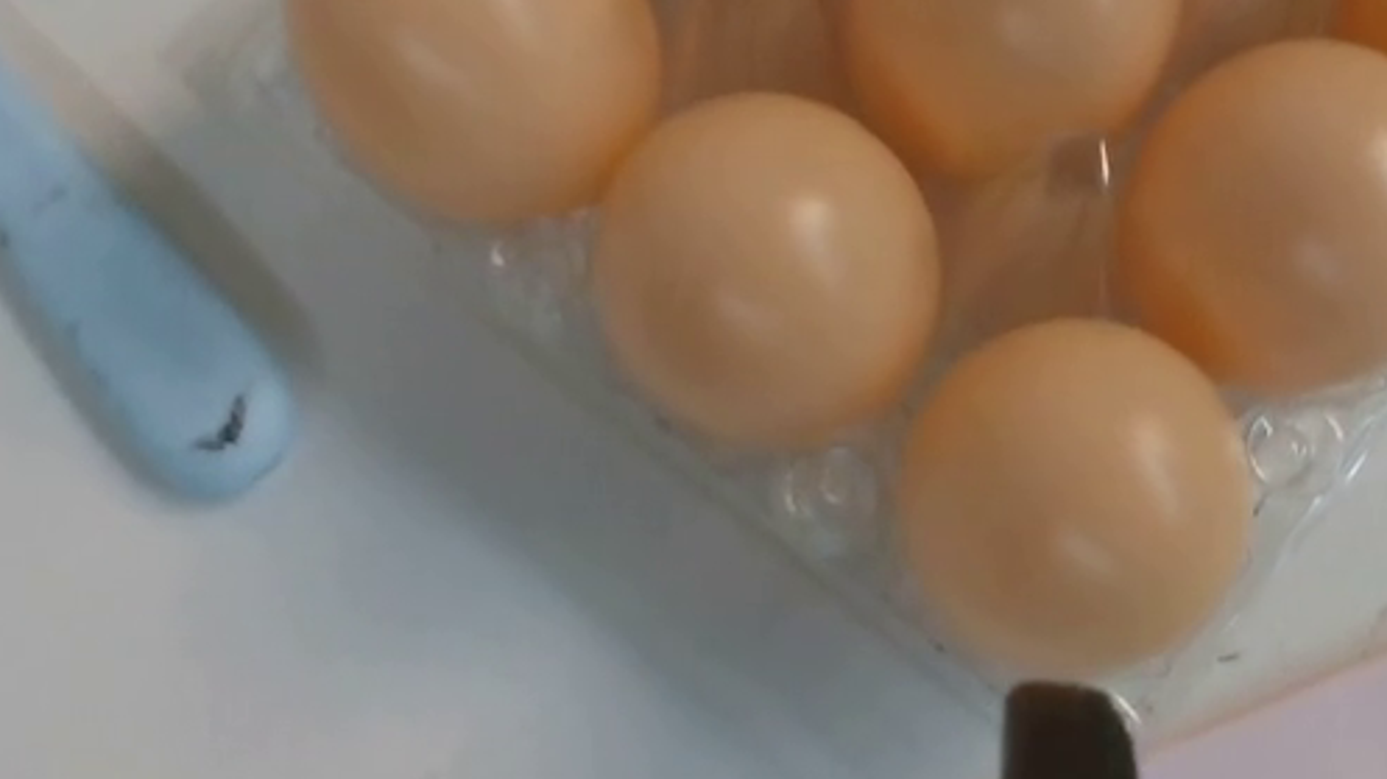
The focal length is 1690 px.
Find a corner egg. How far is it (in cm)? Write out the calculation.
Location: (766, 238)
Opposite edges: (766, 96), (766, 448)
Size in the image = 448 - 96 = 352 px
Actual size: about 4.4 cm
Distance from the camera = focal length * actual size / size in the image = 1690 * 4.4 / 352 = 21.1 cm
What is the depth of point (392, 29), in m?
0.205
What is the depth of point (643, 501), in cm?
25.7
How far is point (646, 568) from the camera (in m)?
0.255
